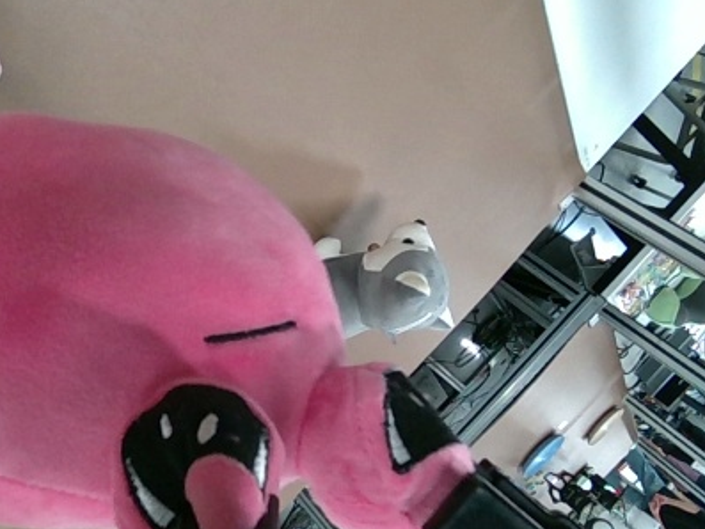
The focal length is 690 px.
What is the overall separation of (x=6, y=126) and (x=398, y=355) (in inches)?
39.15

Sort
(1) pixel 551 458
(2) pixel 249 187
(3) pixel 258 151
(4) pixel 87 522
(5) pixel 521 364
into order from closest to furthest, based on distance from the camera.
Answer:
(4) pixel 87 522, (2) pixel 249 187, (3) pixel 258 151, (5) pixel 521 364, (1) pixel 551 458

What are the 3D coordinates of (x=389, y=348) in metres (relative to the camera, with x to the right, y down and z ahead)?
(0.058, 0.136, 1.119)

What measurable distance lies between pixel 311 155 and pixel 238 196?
53.9cm

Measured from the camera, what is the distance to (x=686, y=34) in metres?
1.182

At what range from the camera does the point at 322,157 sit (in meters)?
0.759

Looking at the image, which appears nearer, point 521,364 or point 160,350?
point 160,350

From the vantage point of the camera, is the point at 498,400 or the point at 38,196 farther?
the point at 498,400

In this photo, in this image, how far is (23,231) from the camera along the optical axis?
0.184m

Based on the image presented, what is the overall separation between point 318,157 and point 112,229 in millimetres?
576

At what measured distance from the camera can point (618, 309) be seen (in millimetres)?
1803

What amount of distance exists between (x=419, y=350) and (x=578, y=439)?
1.597 m

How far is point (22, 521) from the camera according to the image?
179 mm

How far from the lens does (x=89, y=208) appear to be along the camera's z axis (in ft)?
0.625

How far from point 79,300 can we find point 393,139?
0.672 m

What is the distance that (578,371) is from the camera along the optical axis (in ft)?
6.748

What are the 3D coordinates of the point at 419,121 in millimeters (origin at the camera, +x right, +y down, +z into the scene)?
(78, -170, 843)

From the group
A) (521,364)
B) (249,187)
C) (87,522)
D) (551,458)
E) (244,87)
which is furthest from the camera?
(551,458)

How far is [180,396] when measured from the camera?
0.165 meters

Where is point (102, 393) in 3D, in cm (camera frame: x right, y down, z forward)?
(-6.8, 3.5, 18.1)

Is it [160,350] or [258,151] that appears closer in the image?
[160,350]

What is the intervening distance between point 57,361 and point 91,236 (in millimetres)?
36

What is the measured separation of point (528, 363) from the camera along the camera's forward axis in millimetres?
1832
